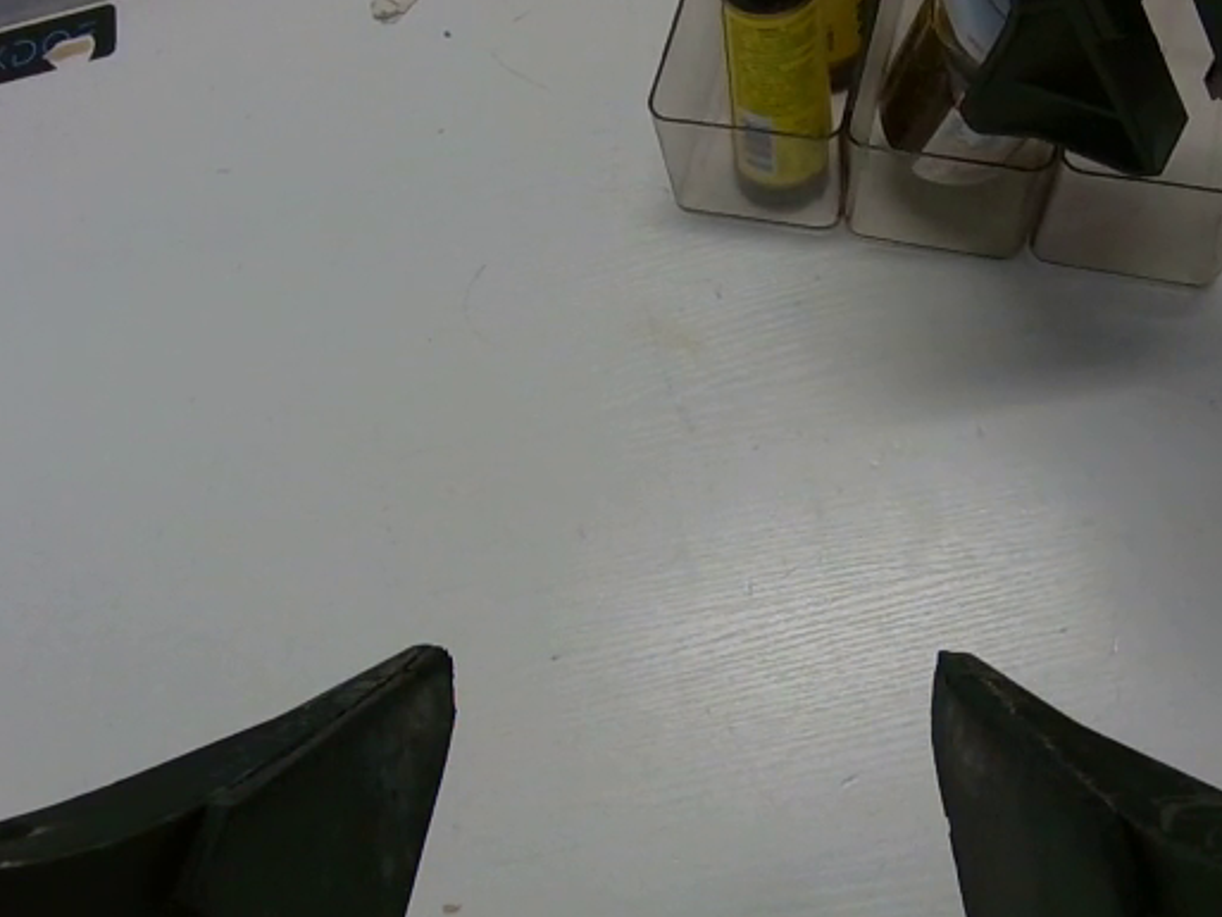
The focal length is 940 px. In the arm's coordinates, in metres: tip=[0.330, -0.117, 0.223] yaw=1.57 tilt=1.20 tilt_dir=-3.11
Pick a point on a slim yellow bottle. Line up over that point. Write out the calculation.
Slim yellow bottle: pixel (772, 22)
Spot straight below the gripper: (760, 785)
Gap right in the image ≈ 0.013 m
Gap up in the image ≈ 0.248 m
Image right, in the arm's axes = (cos(yaw), sin(yaw)) = (cos(1.57), sin(1.57)) = (0.001, 1.000)
Image up, in the arm's axes = (-sin(yaw), cos(yaw)) = (-1.000, 0.001)
Move = gap right × image right + gap up × image up = 0.013 × (0.001, 1.000) + 0.248 × (-1.000, 0.001) = (-0.248, 0.013) m
Target = tip + move = (0.330, -0.117) + (-0.248, 0.013) = (0.082, -0.104) m
Length of the move = √((-0.248)² + 0.013²) = 0.248 m
Lined up already (within 0.02 m)? 0.248 ≥ 0.02, so no
